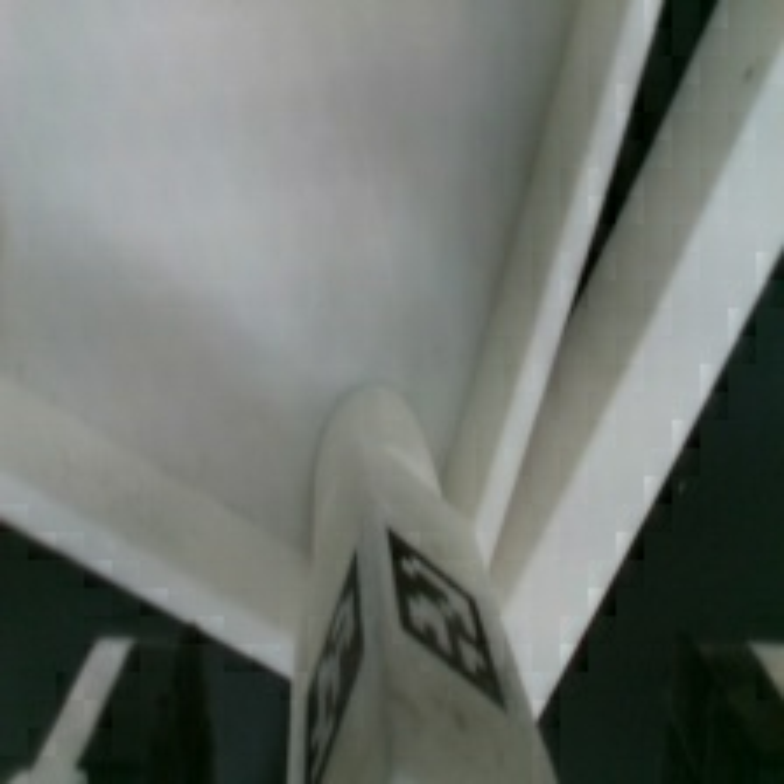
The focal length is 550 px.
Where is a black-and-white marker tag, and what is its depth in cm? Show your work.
Position in the image: (435, 607)
Endpoints: (424, 646), (468, 592)
Span in pixels = √((468 - 424)² + (646 - 592)²) = 70 px
Physical span ≈ 1.1 cm
Depth = focal length · physical span / span in pixels = 550 · 1.1 / 70 = 8.6 cm
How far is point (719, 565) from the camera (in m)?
0.181
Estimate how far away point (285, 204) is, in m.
0.140
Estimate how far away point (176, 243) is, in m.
0.138
